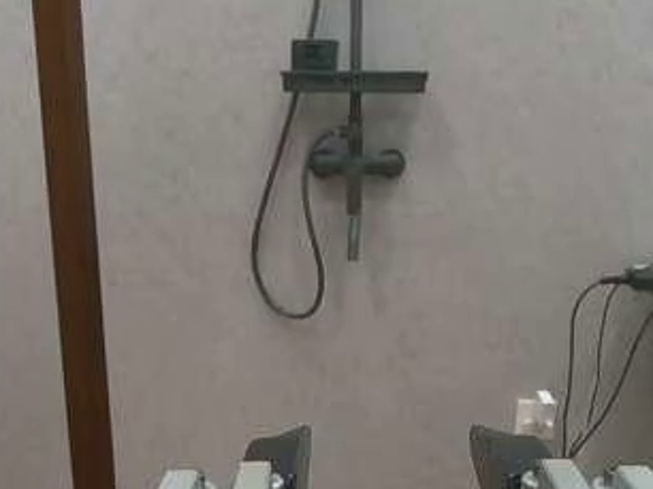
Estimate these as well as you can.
Input: Estimate the distance that separates point (383,381) and point (521,364). In centimetres, please. Round it. Write numbers in words.
Output: thirty centimetres
Input: Estimate the distance that separates point (604,393) and point (48,472). In centimetres, please. Round it. Write numbers in words.
Output: one hundred twenty-seven centimetres
Input: Estimate the distance that separates point (468,174) and point (357,393). In centimetres, please. Round it. Write numbers in words.
Output: fifty-four centimetres
Input: Is it more than 400 centimetres from the camera to point (383,381)? Write 1 for yes and 0 for no.
Output: 0
